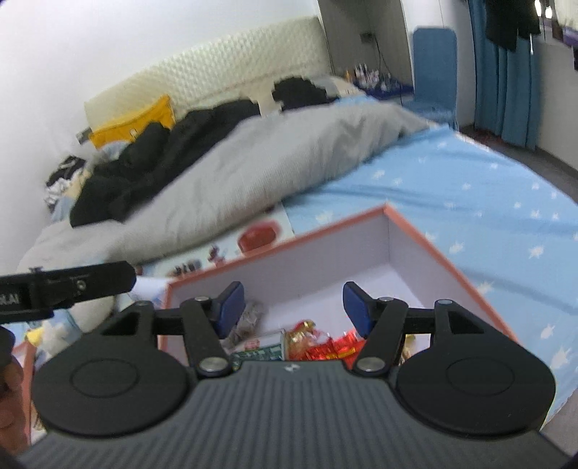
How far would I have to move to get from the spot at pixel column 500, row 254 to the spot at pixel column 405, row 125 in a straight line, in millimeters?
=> 504 mm
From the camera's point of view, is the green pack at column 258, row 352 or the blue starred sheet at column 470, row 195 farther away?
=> the blue starred sheet
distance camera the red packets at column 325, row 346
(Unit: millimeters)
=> 311 mm
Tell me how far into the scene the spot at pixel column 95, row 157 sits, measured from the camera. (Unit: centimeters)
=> 116.1 cm
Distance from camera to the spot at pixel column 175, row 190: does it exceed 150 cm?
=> no
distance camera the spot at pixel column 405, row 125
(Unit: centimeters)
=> 71.8 cm
